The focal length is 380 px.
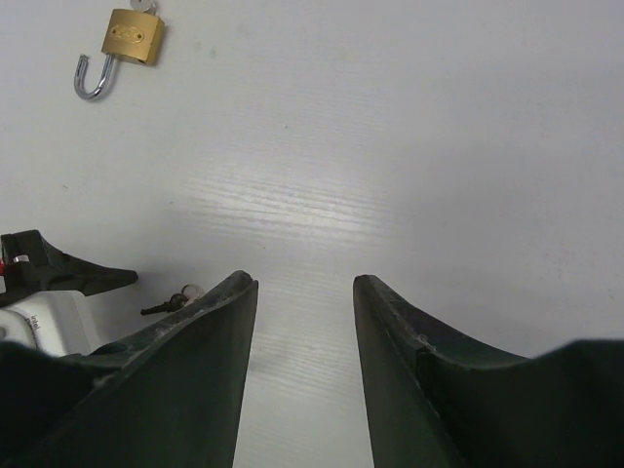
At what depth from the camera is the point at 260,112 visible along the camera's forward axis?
313 mm

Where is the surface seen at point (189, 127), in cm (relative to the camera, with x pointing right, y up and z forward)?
(-10.2, 8.8, 32.5)

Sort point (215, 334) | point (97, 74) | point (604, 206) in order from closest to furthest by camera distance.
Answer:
point (215, 334)
point (604, 206)
point (97, 74)

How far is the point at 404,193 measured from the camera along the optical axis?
11.33 inches

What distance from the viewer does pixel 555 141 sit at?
0.27 meters

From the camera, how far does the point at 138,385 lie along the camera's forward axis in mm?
46

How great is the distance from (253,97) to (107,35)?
0.14m

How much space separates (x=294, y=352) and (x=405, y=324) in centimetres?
21.9

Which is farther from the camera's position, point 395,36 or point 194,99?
point 194,99

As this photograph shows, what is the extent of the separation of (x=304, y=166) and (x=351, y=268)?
8.8cm

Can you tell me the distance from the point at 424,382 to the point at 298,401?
0.821ft

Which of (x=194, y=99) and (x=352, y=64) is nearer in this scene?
(x=352, y=64)

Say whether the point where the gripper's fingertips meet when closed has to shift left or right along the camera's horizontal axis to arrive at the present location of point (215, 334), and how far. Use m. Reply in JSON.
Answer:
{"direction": "left", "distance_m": 0.018}

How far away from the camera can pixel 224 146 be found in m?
0.32

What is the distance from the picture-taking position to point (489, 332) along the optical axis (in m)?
0.27

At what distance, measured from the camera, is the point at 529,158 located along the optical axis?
0.27 meters

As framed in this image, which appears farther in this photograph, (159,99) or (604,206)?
(159,99)

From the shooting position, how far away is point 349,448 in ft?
0.93

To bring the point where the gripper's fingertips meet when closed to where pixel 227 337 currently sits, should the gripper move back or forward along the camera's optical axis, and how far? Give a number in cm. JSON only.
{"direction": "back", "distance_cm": 5.3}

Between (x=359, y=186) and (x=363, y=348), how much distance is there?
18.5 cm

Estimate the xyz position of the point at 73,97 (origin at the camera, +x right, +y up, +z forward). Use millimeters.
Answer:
(-217, 122, 349)

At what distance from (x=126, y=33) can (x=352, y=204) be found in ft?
0.80

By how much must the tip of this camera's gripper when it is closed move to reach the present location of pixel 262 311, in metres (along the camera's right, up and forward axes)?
(-0.034, -0.045, 0.153)

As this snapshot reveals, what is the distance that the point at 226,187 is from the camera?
315 millimetres

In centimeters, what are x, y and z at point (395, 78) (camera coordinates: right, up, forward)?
(6.6, 11.8, 29.5)

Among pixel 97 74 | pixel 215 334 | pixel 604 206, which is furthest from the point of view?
pixel 97 74

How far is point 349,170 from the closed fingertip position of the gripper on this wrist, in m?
0.17
